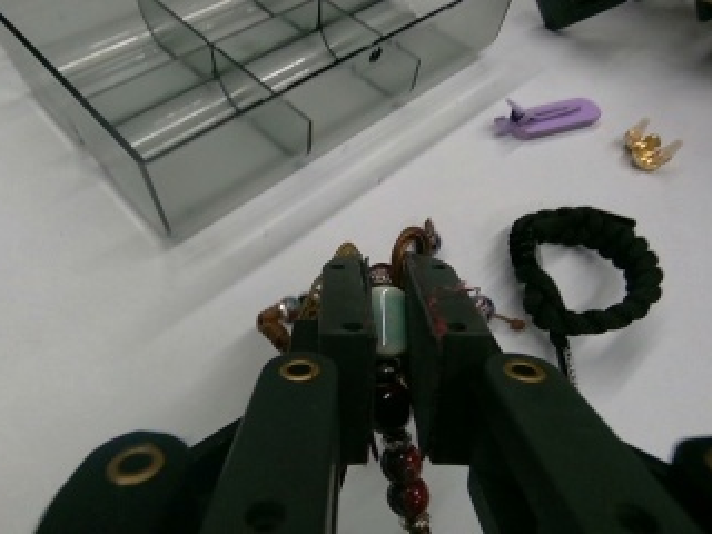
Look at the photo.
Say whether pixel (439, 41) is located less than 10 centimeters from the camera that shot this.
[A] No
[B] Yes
[A]
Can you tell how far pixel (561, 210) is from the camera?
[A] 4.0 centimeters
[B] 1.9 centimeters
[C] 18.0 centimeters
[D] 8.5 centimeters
[C]
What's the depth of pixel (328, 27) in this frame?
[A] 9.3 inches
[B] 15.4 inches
[A]
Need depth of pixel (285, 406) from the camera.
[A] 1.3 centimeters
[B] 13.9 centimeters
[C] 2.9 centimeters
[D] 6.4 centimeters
[D]
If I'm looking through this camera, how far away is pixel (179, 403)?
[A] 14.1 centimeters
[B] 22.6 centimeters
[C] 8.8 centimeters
[A]
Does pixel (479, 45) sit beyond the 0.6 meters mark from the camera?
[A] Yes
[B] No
[B]
